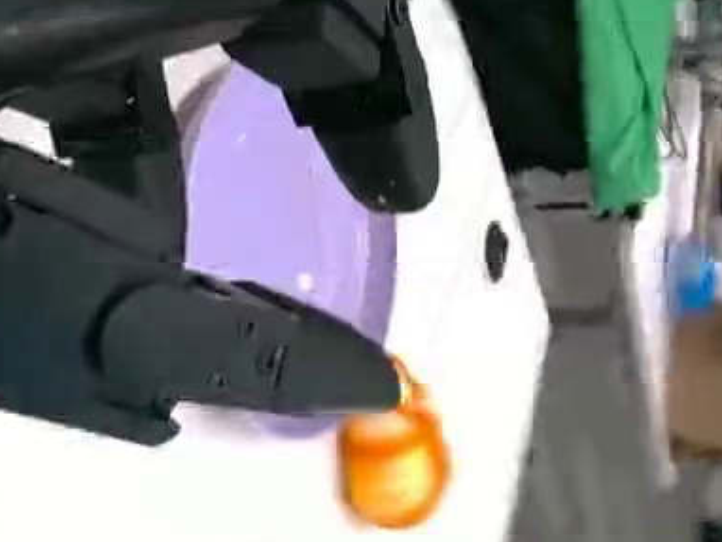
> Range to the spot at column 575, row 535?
around 3.03 metres
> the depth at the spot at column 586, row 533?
around 3.15 metres
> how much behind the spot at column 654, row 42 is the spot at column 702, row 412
around 0.28 metres
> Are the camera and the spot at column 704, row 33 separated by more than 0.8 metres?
yes
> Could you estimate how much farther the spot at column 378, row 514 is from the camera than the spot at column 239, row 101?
around 0.09 metres
